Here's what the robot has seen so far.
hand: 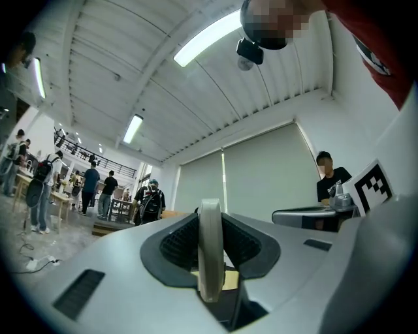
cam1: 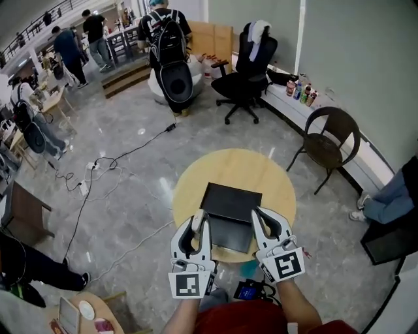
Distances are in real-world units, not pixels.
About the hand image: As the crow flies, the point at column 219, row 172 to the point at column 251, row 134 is 126 centimetres.
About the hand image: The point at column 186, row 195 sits 300 centimetres from the camera.
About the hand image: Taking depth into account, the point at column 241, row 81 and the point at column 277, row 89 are 80 centimetres apart.
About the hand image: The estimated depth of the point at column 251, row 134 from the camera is 220 centimetres.
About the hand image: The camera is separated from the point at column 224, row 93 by 166 centimetres.
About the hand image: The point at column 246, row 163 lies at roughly 221 centimetres from the camera.
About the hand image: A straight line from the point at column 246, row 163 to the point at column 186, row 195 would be 203 centimetres long.
